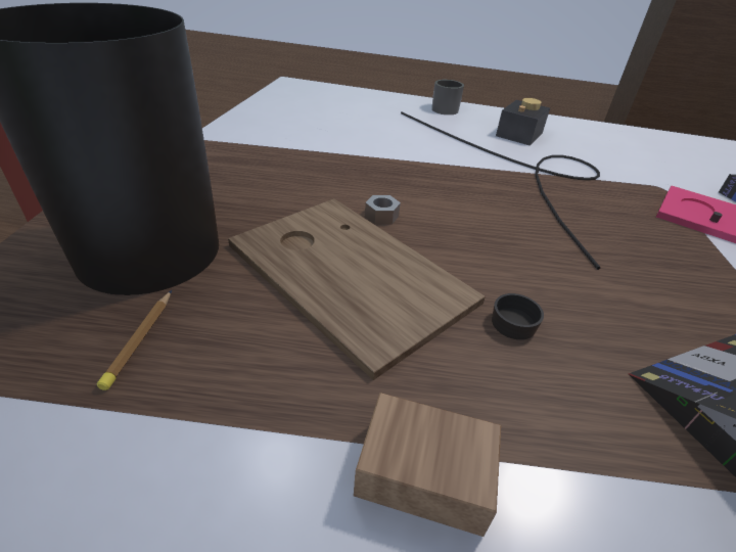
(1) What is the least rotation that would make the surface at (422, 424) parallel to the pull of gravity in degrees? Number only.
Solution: 90
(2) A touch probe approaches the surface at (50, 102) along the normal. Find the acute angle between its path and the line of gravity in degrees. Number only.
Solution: 90
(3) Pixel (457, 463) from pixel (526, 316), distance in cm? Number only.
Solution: 17.1
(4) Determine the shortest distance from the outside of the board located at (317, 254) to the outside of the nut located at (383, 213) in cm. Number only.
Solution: 1.0
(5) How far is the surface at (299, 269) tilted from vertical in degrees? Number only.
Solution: 90
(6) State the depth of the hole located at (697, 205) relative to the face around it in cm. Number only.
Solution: 0.3
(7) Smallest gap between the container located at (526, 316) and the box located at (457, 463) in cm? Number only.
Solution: 10.3
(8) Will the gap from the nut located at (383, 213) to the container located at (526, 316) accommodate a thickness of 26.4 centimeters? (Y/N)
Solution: N
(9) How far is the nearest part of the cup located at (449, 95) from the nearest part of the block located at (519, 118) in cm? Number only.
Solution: 8.6
